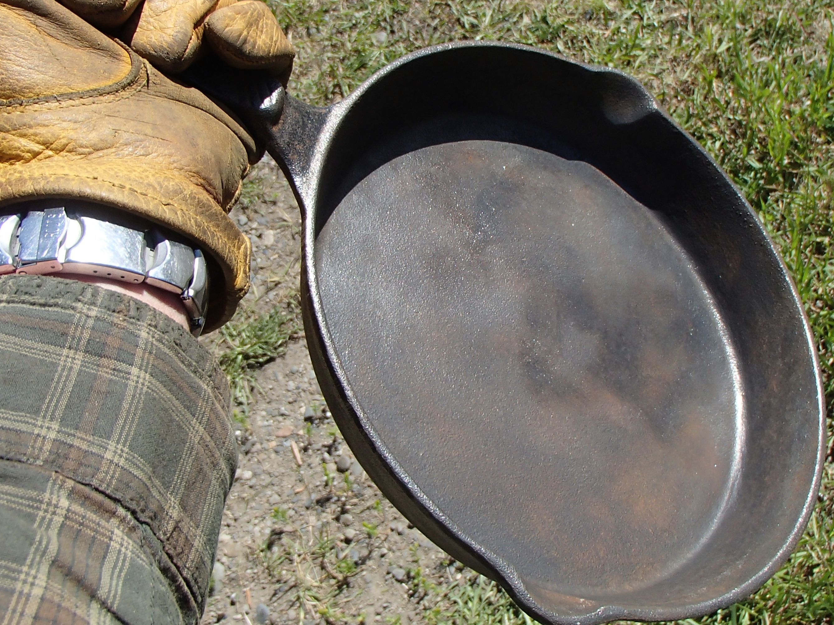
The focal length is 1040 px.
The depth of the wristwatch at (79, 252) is 33 cm.
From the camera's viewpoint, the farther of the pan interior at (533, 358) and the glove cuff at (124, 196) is the pan interior.
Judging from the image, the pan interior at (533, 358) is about 20 cm long.
